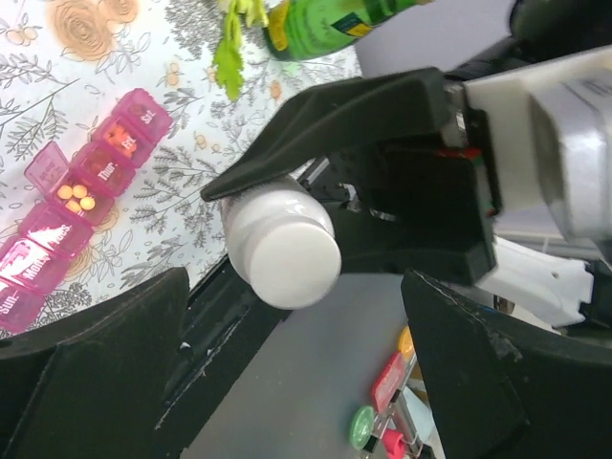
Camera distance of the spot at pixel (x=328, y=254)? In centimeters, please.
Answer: 15.5 cm
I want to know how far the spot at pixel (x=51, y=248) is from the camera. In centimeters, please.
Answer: 25.8 cm
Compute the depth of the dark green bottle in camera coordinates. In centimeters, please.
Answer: 36.9 cm
